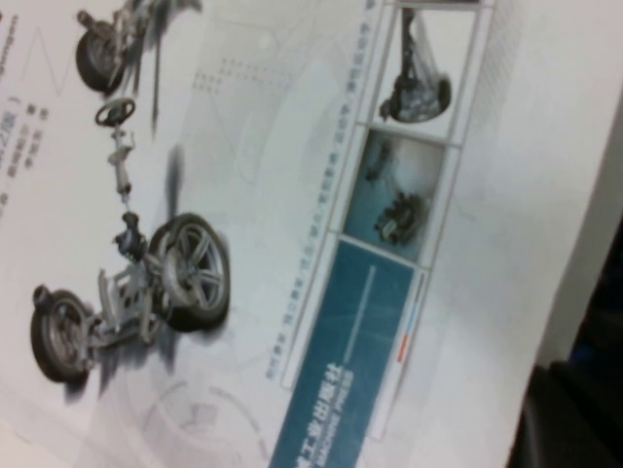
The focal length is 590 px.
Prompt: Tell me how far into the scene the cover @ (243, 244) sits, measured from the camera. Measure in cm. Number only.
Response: 14.2

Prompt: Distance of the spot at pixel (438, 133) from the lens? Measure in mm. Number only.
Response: 120

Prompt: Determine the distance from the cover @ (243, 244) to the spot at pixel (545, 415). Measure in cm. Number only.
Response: 7.7

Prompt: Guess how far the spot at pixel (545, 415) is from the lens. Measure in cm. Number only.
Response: 9.2

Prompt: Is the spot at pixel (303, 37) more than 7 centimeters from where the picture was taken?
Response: Yes.

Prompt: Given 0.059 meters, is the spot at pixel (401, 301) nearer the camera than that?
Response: No.

